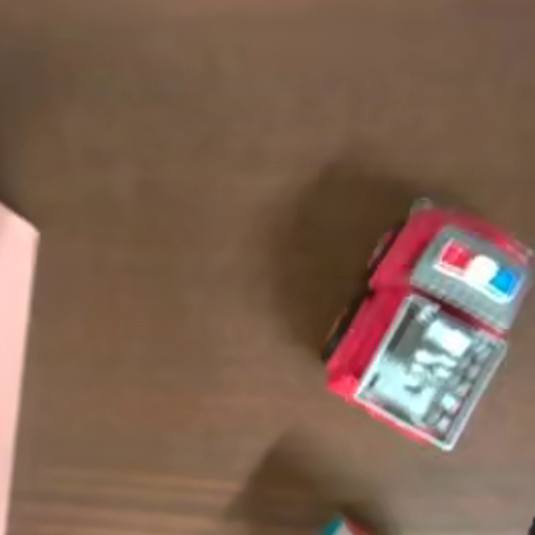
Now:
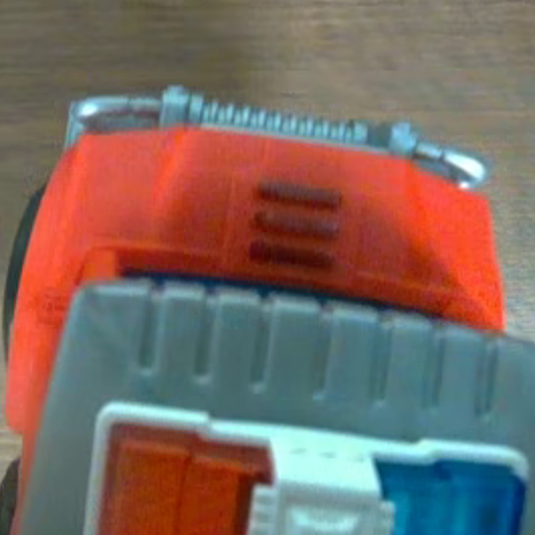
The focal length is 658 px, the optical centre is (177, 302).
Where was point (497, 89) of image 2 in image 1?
[514, 149]
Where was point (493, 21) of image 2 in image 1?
[508, 119]
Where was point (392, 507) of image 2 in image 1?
moved
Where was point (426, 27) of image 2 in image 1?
[476, 122]
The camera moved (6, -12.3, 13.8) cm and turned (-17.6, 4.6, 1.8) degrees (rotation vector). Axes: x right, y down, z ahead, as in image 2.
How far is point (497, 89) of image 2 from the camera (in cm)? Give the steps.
Same point in image 1: (514, 149)
Lens distortion: small
Without the rotation = (514, 149) rotated by (17.6, -4.6, -1.8) degrees = (480, -88)
Parallax in y = -88 - 89 = -177 px
Pixels from centre = -88 - 302 = -390 px
Depth = (focal length * move down - pixels from centre * move ahead) / parallax = (658 * (-12.3) - (-390) * 13.8) / (-177) = (-8093.4 - (-5382)) / (-177) = -2711.4 / (-177) = 15.3 cm
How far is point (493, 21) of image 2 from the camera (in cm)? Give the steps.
Same point in image 1: (508, 119)
Lens distortion: small
Without the rotation = (508, 119) rotated by (17.6, -4.6, -1.8) degrees = (477, -126)
Parallax in y = -126 - 21 = -147 px
Pixels from centre = -126 - 302 = -428 px
Depth = (focal length * move down - pixels from centre * move ahead) / parallax = (658 * (-12.3) - (-428) * 13.8) / (-147) = (-8093.4 - (-5906.4)) / (-147) = -2187 / (-147) = 14.9 cm
